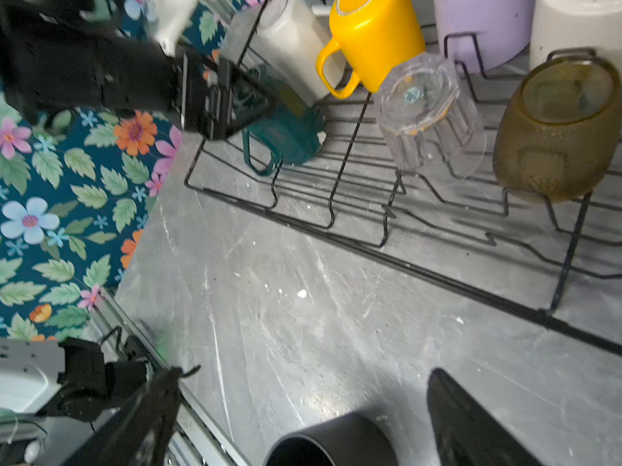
Checking the spot at pixel x=109, y=215 against the spot at pixel x=144, y=294, the one with less depth is the spot at pixel x=144, y=294.
Seen from the camera, the spot at pixel x=188, y=430 lies at a depth of 41.5 cm.
The distance of the spot at pixel x=253, y=363 from the spot at pixel x=109, y=215 is about 53.7 cm.
Comparing the spot at pixel x=8, y=2 and the spot at pixel x=285, y=311, the smaller distance from the camera belongs to the spot at pixel x=8, y=2.
Out of the spot at pixel x=199, y=106 and the spot at pixel x=253, y=363, the one further from the camera is the spot at pixel x=253, y=363.
A straight line from the spot at pixel x=188, y=430 to the spot at pixel x=8, y=2 would be 46.4 cm long.
